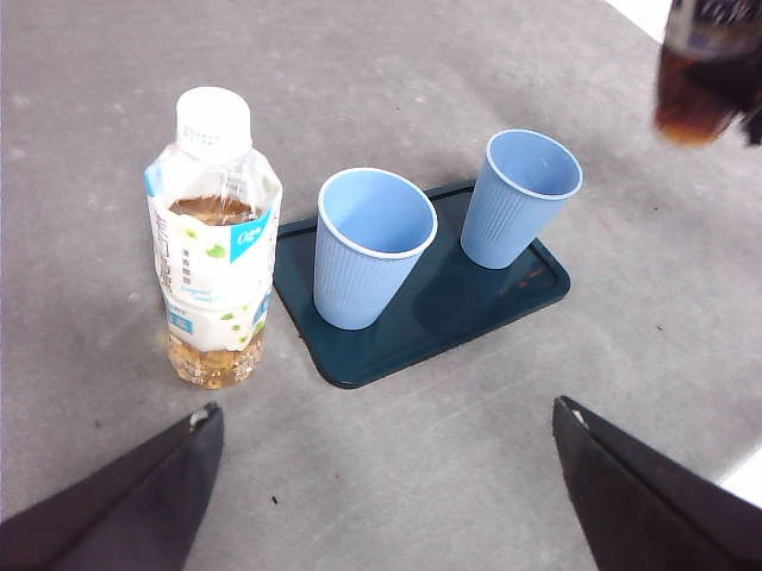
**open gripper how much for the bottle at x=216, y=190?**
Looks like 2.4 in.

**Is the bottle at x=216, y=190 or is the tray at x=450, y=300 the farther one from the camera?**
That would be the tray.

